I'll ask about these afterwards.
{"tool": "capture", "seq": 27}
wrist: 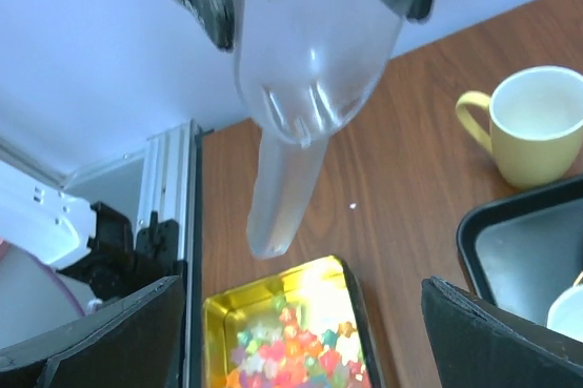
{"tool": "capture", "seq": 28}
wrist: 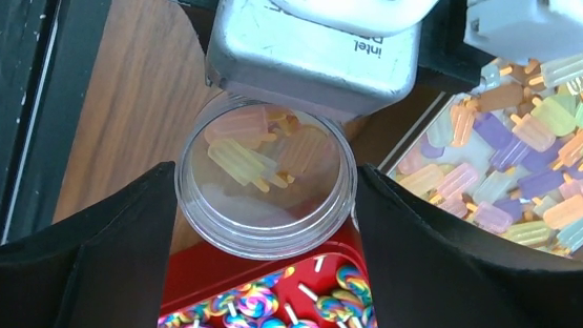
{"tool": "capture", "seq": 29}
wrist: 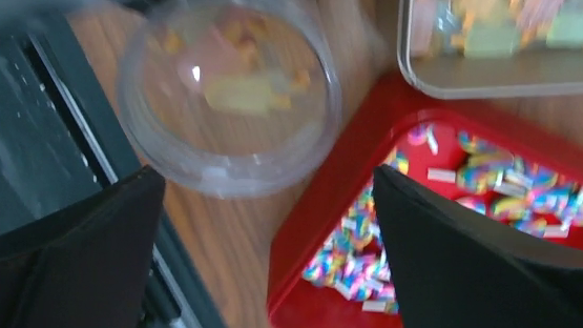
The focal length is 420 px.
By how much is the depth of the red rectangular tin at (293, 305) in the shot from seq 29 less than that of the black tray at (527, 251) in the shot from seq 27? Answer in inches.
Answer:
4.2 in.
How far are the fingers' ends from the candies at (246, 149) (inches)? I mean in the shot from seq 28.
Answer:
1.0 in.
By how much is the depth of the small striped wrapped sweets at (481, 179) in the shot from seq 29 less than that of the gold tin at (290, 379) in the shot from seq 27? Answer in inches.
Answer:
6.5 in.
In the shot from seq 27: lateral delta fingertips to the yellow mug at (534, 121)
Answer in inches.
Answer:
Right by 8.8 in.
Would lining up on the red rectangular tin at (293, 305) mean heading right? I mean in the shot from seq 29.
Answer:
Yep.
